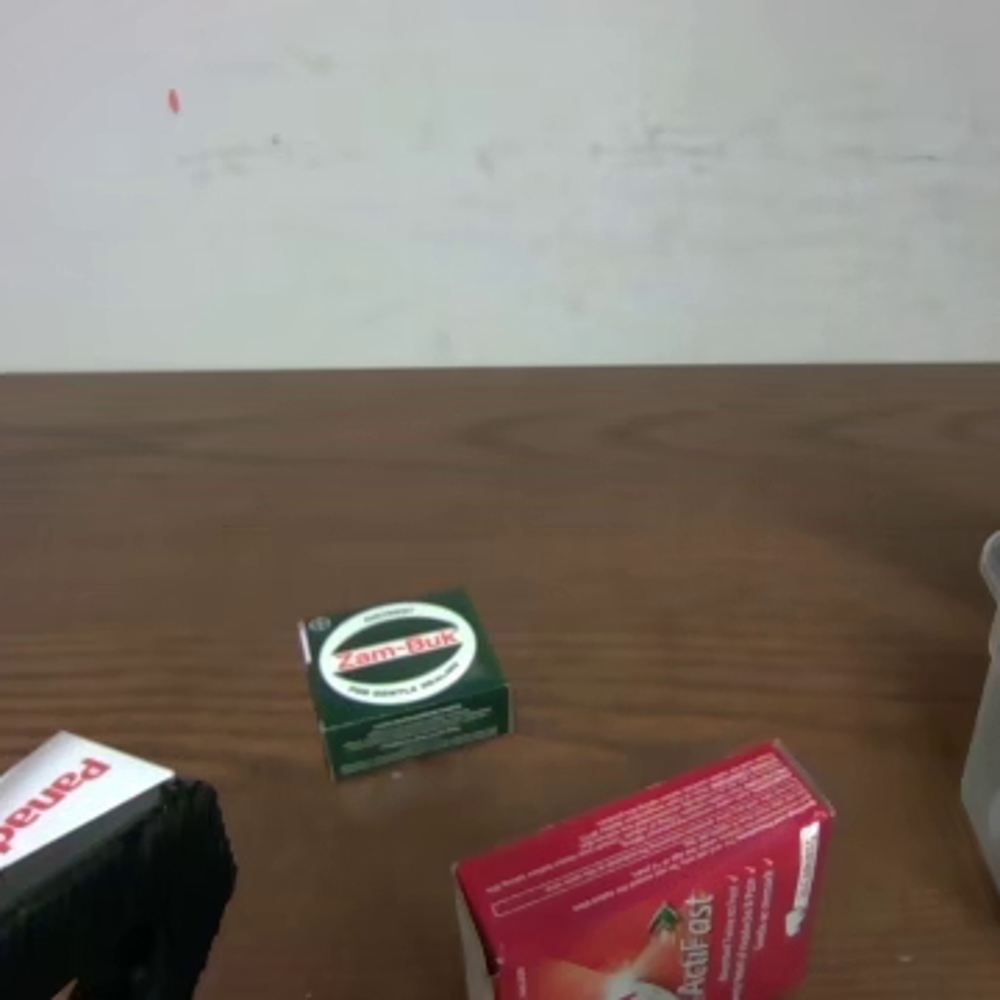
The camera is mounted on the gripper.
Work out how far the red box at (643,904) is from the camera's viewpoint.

7.7 inches.

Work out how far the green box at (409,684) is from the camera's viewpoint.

12.3 inches.

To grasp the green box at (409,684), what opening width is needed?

2.5 inches.

